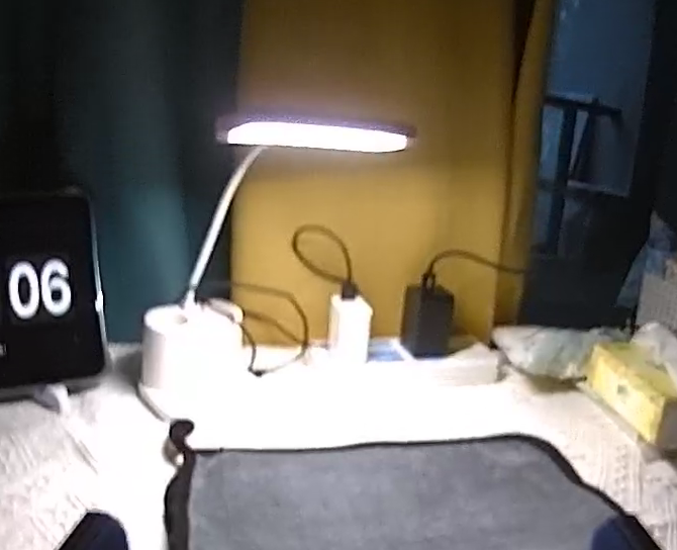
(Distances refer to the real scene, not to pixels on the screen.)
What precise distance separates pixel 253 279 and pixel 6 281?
24.9 cm

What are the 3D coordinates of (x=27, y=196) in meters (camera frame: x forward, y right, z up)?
(0.536, -0.294, 0.082)

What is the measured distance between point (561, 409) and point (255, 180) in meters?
0.380

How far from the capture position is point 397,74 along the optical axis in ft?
1.854

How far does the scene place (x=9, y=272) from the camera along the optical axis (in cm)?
51.2

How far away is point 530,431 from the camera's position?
53.9cm

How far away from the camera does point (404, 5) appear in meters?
0.539

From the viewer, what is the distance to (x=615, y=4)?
2.314 m

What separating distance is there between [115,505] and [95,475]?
0.125 ft

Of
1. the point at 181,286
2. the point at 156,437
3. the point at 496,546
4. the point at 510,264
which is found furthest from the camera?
the point at 510,264

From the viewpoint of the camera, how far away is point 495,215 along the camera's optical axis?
62.8cm

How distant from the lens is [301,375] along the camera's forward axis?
0.613 m

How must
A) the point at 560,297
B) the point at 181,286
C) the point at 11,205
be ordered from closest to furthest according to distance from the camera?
the point at 11,205
the point at 181,286
the point at 560,297

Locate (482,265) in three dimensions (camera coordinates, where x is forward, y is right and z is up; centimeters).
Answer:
(65.5, 15.4, 1.2)

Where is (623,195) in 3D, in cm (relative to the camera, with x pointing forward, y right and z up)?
(238.3, 117.9, 35.7)

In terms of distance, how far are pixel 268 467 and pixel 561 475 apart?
0.754 feet

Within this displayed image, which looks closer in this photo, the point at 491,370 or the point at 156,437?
the point at 156,437

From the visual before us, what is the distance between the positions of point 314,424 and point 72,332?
238 mm

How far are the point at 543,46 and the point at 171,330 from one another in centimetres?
44.2

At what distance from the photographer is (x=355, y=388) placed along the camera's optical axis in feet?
1.940

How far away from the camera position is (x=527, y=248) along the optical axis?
689 millimetres

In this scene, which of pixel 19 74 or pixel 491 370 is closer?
pixel 19 74
